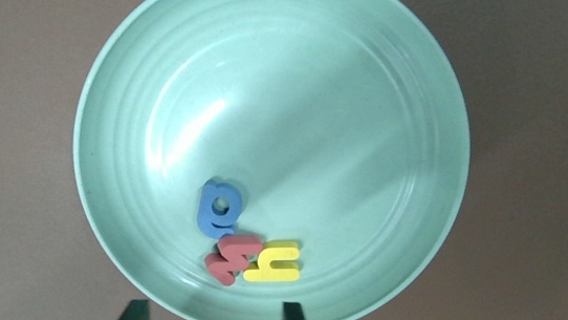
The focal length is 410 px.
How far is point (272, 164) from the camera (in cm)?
22.7
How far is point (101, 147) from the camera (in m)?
0.217
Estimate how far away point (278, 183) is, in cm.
23.0
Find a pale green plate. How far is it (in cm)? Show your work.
Position in the image: (322, 82)
Edge pixels: (73, 147), (470, 147)
Span in the image = 470 - 73 = 397 px
Real span ≈ 19.5 cm
Distance = focal length × real span / span in the image = 410 × 19.5 / 397 = 20.1 cm
